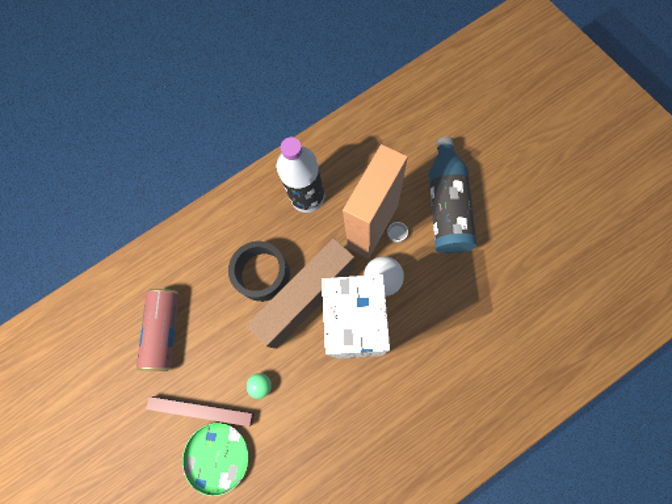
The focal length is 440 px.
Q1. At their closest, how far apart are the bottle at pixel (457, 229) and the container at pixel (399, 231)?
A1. 4.4 centimetres

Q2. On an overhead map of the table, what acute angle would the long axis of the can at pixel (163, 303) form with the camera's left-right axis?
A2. 89°

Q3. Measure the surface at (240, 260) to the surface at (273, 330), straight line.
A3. 15.4 centimetres

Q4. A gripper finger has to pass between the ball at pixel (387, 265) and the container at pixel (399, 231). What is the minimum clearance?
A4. 4.0 centimetres

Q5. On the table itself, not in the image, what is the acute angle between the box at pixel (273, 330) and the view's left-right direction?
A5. 46°

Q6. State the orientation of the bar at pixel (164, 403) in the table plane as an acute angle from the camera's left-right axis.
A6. 8°

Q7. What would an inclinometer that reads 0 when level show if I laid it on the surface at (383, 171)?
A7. 0°

